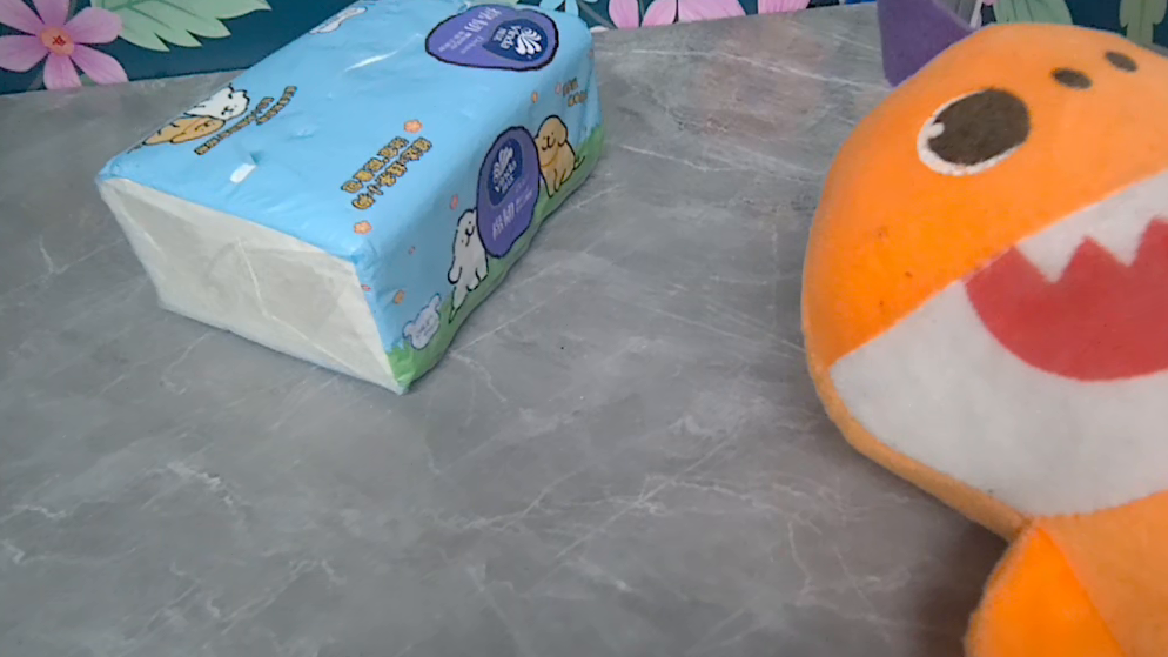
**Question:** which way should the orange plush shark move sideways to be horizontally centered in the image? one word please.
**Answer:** Left.

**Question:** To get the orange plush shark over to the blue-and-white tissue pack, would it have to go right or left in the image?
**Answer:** Left.

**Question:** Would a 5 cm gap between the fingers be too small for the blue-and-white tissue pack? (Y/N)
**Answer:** Y.

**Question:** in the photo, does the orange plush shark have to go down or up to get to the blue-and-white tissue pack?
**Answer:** Up.

